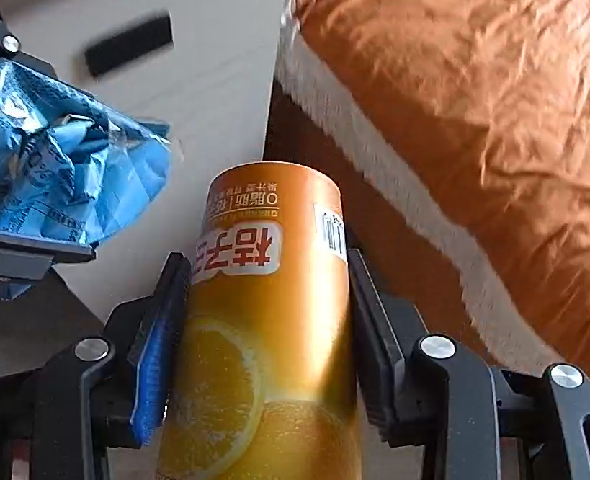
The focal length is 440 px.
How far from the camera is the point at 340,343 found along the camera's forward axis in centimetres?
9.2

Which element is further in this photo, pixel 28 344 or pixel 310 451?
pixel 28 344

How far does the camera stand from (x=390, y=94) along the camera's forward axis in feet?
1.971

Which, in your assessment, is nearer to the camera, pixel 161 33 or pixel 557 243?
pixel 161 33

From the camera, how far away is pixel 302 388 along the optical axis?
82 mm

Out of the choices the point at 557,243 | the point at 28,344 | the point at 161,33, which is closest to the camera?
the point at 161,33

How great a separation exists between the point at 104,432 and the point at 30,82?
138 mm

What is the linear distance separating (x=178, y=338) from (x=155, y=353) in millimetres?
13

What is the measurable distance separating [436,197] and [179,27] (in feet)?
1.372

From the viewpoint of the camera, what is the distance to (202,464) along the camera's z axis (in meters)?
0.074

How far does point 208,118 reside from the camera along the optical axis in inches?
18.43

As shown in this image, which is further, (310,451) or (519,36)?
(519,36)

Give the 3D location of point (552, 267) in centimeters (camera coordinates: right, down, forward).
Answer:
(34.4, 5.1, 52.5)

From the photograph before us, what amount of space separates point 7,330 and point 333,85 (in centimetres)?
86.2

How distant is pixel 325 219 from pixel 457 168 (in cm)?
52.0

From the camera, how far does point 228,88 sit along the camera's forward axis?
1.469 feet

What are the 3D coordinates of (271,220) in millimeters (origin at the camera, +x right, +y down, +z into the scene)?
(-5, -4, 99)

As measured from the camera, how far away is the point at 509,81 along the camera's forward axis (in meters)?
0.607

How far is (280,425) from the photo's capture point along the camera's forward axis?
0.077 metres

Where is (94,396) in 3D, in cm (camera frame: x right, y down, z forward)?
(-3.6, 3.0, 7.2)

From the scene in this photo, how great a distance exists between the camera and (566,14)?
75.3 centimetres

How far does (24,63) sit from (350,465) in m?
0.175

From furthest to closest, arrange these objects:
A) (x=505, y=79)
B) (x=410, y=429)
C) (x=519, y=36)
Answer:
(x=519, y=36)
(x=505, y=79)
(x=410, y=429)
